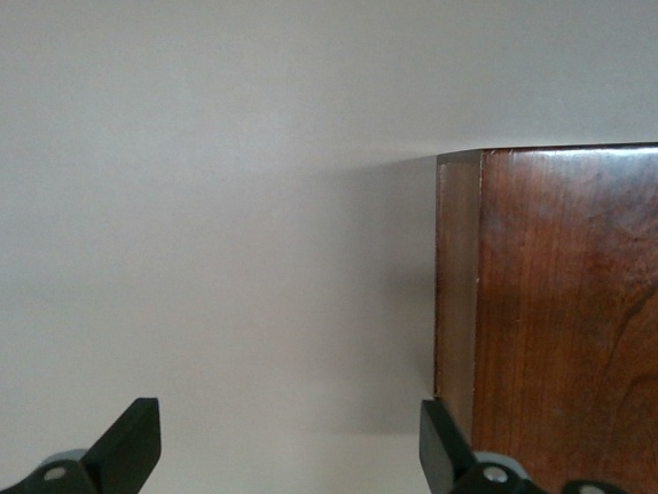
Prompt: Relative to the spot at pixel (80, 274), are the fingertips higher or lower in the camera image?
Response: Lower.

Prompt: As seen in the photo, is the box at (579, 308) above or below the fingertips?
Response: Above.

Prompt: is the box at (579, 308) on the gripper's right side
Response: Yes.

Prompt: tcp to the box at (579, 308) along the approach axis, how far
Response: Roughly 22.6 cm.

